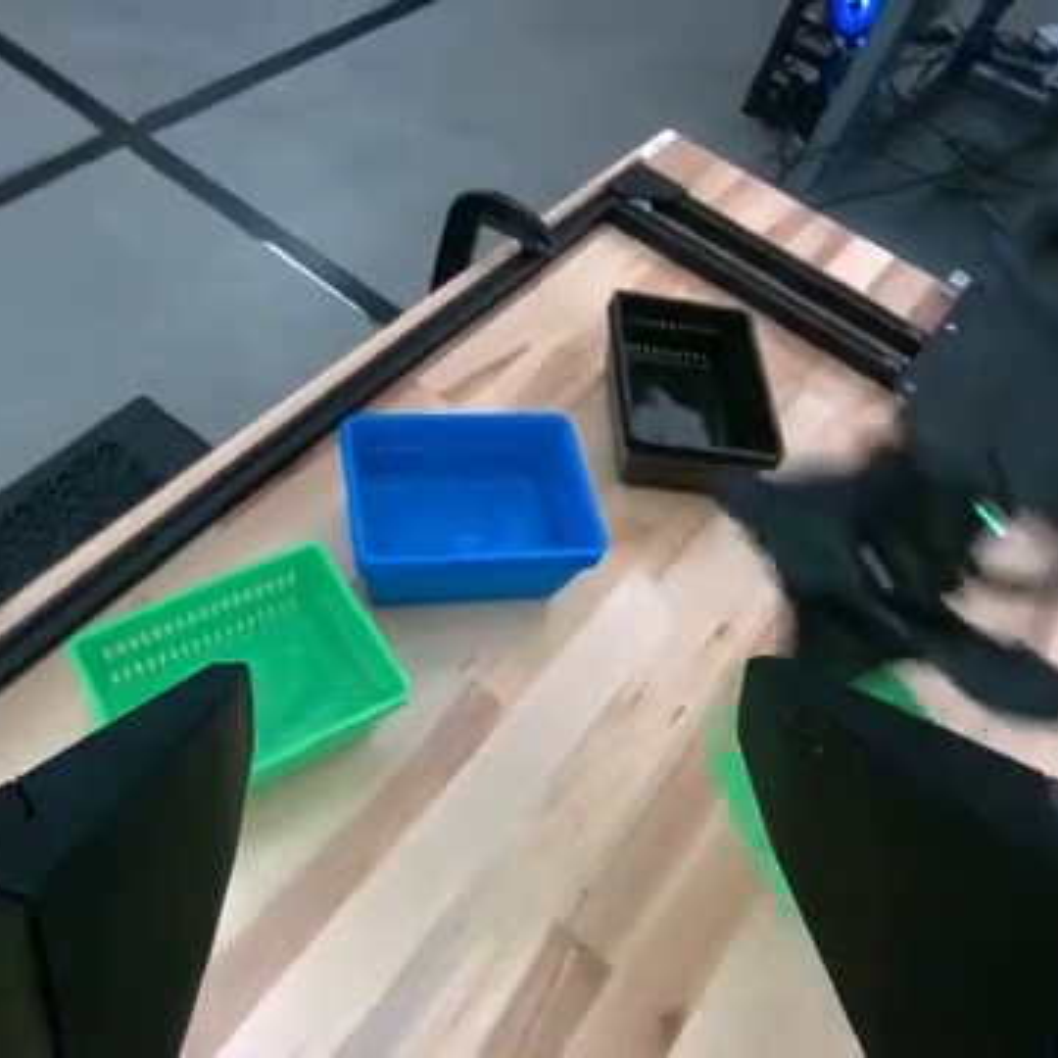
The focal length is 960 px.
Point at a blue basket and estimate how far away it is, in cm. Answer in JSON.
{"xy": [474, 515], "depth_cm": 66.0}
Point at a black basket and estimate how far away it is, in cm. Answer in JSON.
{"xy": [689, 392], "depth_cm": 76.9}
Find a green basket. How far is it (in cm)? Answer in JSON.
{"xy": [277, 618], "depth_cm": 60.0}
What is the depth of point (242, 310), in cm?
200.6
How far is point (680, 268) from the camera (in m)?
0.878
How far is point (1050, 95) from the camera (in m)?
2.731
